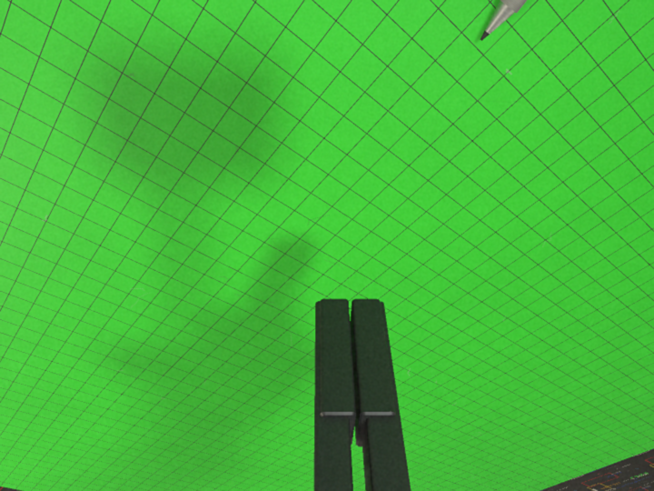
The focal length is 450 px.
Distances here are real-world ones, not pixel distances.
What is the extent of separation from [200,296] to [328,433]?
0.179 meters

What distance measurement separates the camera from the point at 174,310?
26.8 cm

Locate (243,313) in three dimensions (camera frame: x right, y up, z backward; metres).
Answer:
(-0.051, -0.041, -0.273)

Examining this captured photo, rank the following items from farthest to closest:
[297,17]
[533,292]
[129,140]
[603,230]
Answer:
1. [533,292]
2. [603,230]
3. [129,140]
4. [297,17]

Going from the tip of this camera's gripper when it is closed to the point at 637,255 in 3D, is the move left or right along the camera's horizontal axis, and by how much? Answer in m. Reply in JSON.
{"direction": "right", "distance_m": 0.169}

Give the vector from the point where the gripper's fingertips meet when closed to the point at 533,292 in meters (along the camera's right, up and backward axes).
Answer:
(0.118, -0.007, -0.137)

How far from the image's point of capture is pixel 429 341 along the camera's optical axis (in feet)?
0.982

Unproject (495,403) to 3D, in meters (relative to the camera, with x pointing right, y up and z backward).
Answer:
(0.135, -0.126, -0.359)

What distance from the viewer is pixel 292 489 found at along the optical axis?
462mm

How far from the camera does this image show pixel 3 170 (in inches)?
7.89

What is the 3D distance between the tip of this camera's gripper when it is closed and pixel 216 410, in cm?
25.8

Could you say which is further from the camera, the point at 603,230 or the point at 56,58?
the point at 603,230

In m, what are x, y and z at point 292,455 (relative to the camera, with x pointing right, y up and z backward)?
(-0.031, -0.191, -0.407)

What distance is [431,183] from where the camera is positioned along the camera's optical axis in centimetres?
21.4

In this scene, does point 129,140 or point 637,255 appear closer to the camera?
point 129,140

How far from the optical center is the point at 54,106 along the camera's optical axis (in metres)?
0.182

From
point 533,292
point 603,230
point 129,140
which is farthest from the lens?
point 533,292

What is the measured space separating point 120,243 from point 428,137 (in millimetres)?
162

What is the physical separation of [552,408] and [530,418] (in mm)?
21

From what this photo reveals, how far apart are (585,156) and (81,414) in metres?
0.379

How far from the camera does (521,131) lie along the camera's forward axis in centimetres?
19.8

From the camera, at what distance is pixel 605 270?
0.260m

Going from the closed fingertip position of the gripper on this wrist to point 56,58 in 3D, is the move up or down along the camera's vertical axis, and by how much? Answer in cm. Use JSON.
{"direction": "up", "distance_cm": 9.2}

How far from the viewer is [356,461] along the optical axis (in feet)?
1.385

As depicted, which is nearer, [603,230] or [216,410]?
[603,230]

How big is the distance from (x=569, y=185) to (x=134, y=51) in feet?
0.663

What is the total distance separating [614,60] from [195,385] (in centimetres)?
31.0
